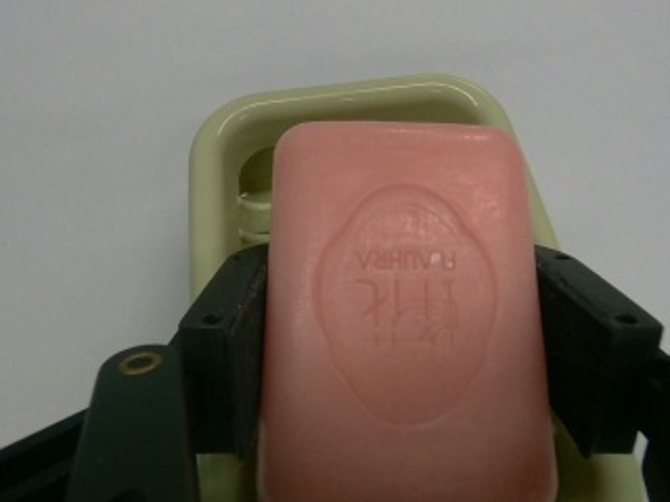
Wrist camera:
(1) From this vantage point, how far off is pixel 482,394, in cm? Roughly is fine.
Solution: 7 centimeters
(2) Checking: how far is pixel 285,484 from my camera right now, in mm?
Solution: 74 millimeters
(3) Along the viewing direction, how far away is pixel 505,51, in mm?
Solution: 170 millimeters
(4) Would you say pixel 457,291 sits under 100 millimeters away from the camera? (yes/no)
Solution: yes
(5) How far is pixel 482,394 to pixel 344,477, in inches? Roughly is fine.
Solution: 1 inch
